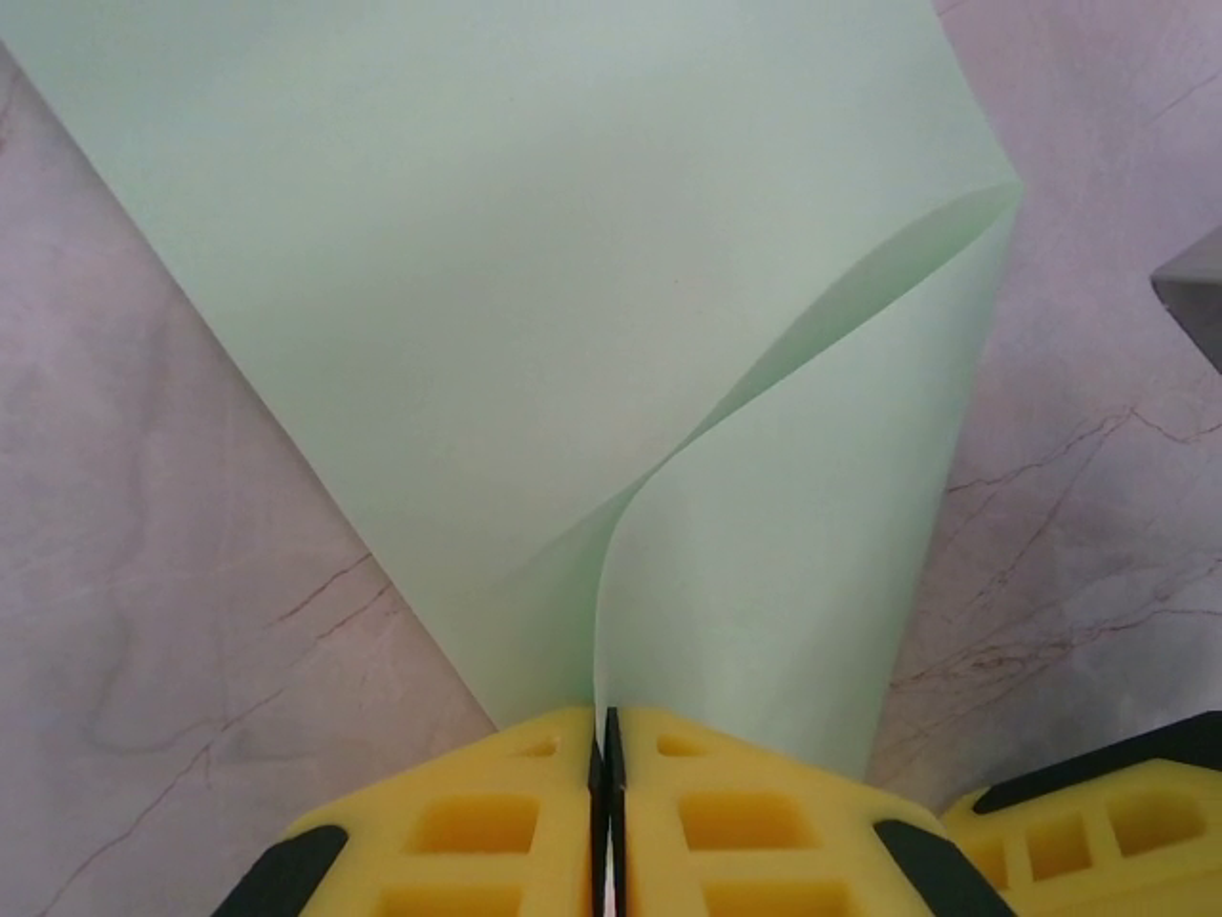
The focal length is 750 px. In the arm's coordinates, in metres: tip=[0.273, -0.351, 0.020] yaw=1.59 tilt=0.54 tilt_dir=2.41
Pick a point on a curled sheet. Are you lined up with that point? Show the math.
Curled sheet: at (604, 295)
Spot straight below the gripper: (600, 738)
Gap right in the image ≈ 0.000 m
Gap up in the image ≈ 0.055 m
Image right, in the arm's axes = (cos(yaw), sin(yaw)) = (cos(1.59), sin(1.59)) = (-0.019, 1.000)
Image up, in the arm's axes = (-sin(yaw), cos(yaw)) = (-1.000, -0.019)
Move = gap right · image right + gap up · image up = 0.000 · (-0.019, 1.000) + 0.055 · (-1.000, -0.019) = (-0.055, -0.001) m
Goal = tip + move = (0.273, -0.351) + (-0.055, -0.001) = (0.218, -0.352) m
Length of the move = √((-0.055)² + (-0.001)²) = 0.055 m
Lined up (within 0.02 m)? 0.055 ≥ 0.02, so no
